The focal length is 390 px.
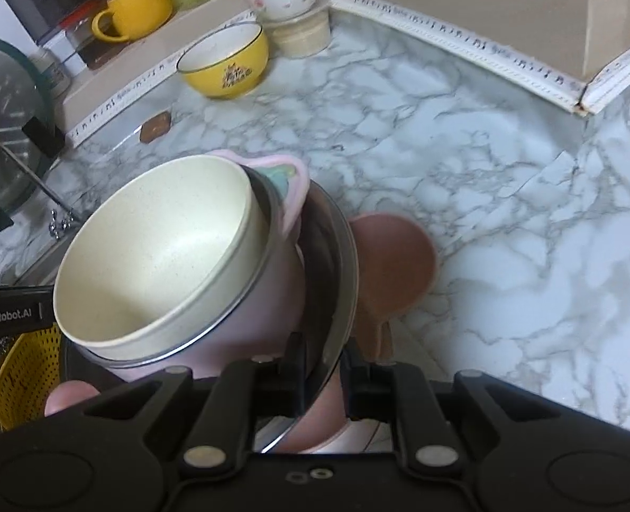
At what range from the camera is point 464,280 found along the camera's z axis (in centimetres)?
27.8

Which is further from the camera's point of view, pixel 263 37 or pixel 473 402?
pixel 263 37

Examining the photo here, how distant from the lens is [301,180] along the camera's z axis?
16.4 cm

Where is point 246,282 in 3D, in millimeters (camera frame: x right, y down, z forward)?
(-23, 9, 131)

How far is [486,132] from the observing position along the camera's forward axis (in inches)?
13.68

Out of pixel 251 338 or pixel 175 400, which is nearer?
pixel 175 400

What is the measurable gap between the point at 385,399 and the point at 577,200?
0.286 metres

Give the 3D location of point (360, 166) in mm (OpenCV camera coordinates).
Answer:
(43, -86, 371)

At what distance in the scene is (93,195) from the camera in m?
0.518

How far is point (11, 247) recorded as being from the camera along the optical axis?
541 millimetres

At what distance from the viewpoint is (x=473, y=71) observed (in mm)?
349

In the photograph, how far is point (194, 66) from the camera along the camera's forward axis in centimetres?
50.7

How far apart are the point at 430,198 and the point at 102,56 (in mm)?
527

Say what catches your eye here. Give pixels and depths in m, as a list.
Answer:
- pink cup [256,309]: 0.134 m

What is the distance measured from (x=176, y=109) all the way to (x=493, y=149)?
46.5cm

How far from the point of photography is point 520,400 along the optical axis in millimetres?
73

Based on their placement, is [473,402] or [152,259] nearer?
[473,402]

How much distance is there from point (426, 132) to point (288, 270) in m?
0.285
